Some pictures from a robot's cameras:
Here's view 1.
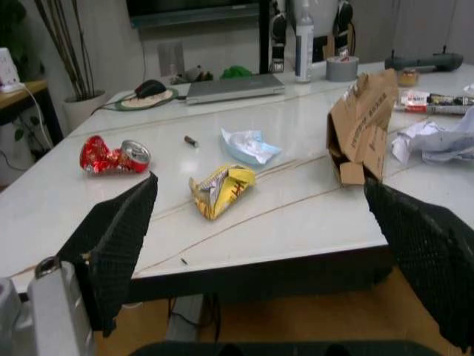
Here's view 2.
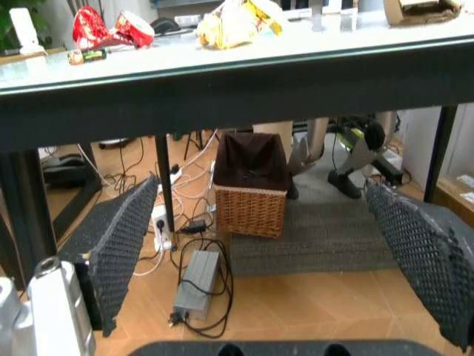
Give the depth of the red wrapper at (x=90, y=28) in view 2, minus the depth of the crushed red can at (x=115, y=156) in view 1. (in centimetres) -7.2 centimetres.
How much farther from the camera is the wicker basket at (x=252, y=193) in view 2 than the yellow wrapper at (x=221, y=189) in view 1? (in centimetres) 65.6 centimetres.
